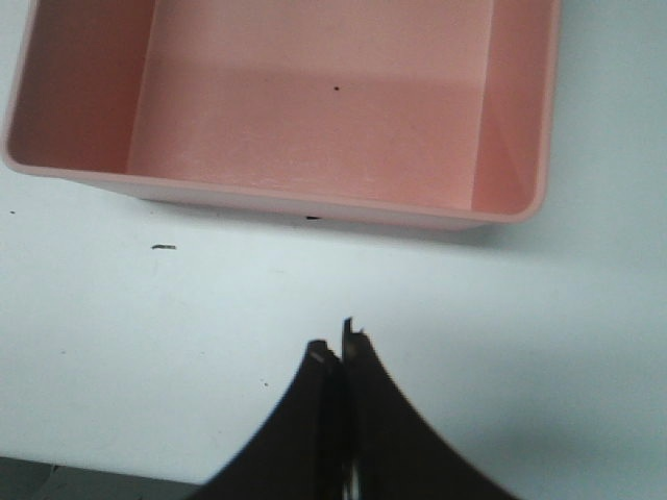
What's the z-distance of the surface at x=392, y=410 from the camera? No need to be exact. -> Roughly 82 mm
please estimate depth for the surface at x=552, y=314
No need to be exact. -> Roughly 313 mm
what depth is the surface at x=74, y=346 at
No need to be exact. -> Roughly 326 mm
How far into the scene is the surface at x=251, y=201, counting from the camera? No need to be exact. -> Roughly 263 mm
